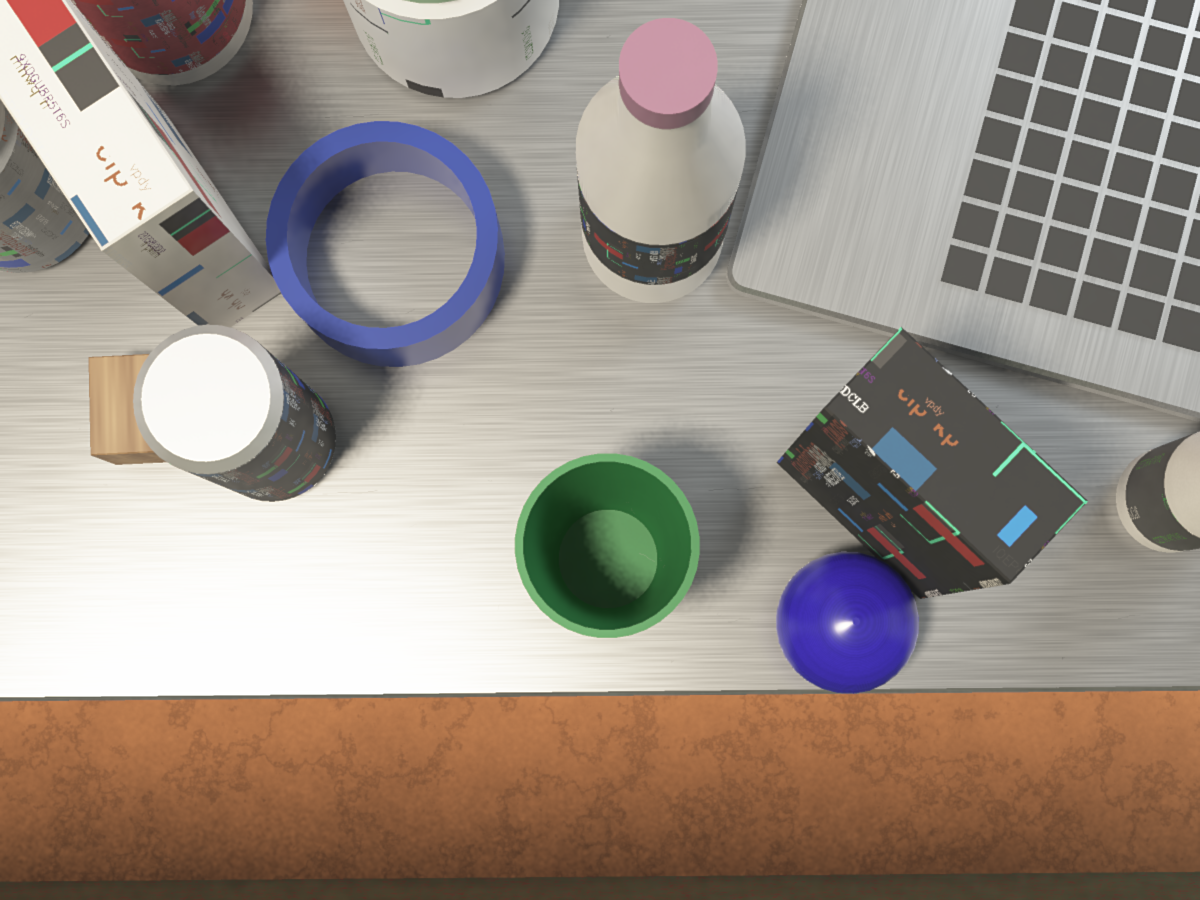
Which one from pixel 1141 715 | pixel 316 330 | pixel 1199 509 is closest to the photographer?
pixel 1199 509

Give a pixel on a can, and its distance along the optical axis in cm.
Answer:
[233,414], 65.7 cm

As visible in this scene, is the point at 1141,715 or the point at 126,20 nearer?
the point at 126,20

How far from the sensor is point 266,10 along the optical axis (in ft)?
2.660

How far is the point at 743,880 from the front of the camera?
1.567m

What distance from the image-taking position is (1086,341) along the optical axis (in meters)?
0.781

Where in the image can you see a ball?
[847,622]

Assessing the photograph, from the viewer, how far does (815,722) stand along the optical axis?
1.615 metres

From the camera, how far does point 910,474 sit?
0.606 meters

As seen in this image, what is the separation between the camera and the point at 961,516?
60.5cm

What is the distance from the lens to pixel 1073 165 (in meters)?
0.788

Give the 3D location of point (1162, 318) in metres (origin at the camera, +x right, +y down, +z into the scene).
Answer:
(0.234, -0.055, 0.781)

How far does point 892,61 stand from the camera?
79.4 centimetres

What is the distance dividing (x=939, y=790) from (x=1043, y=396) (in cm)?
88.2

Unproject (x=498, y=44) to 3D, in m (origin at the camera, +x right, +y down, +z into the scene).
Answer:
(-0.040, -0.161, 0.748)

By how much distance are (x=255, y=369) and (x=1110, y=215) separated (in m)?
0.364

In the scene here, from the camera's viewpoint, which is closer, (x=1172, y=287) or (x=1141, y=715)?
(x=1172, y=287)

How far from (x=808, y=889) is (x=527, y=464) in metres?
0.819

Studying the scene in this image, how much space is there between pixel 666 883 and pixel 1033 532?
100.8 cm
